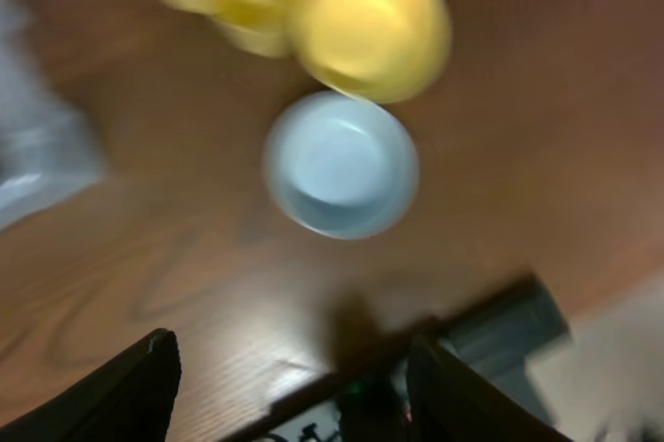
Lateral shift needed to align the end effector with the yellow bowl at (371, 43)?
right 7.6 centimetres

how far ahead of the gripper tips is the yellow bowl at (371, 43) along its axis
33.6 centimetres

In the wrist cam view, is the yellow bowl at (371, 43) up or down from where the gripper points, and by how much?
up 6.7 centimetres

